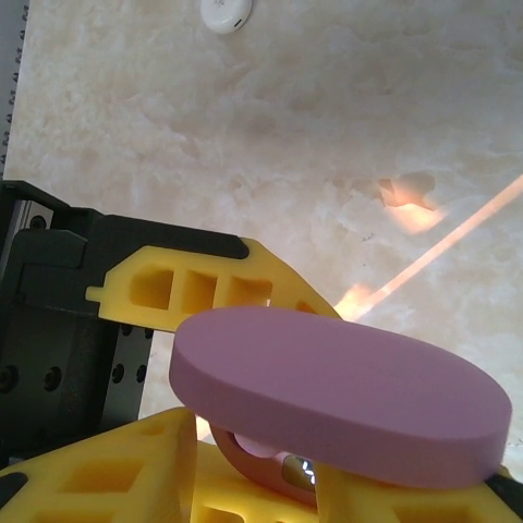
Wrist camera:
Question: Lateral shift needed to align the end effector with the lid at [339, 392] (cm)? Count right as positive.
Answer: +1.2

